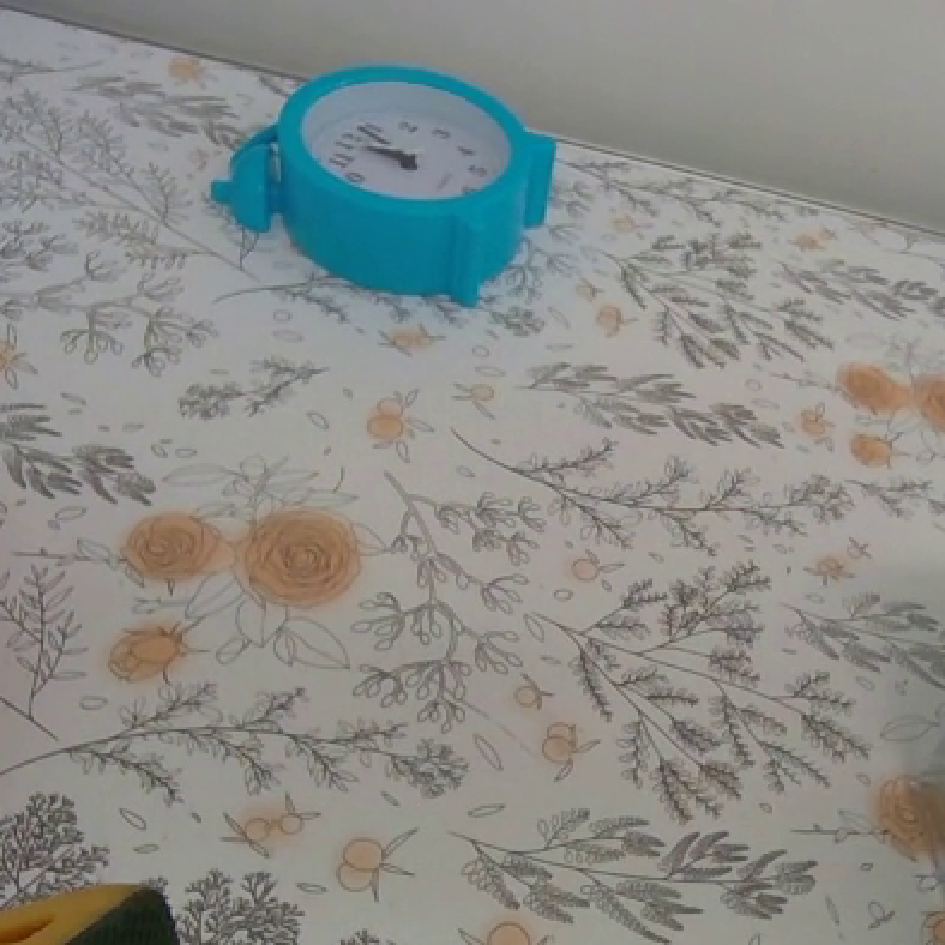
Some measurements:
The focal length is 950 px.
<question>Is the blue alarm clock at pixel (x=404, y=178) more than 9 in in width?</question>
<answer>no</answer>
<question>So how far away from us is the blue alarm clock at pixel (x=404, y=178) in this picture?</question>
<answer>about 15.6 in</answer>
